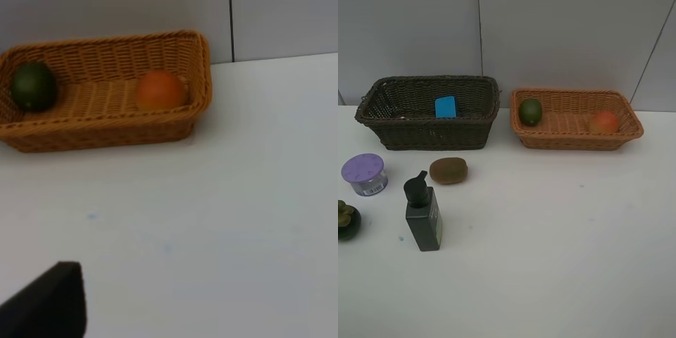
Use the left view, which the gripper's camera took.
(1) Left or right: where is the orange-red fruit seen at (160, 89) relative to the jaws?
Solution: left
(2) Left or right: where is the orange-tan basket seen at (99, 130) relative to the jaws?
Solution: left
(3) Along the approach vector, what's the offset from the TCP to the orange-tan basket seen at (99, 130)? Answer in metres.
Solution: 0.387 metres
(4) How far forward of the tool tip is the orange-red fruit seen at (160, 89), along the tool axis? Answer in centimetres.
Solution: 44.1 centimetres
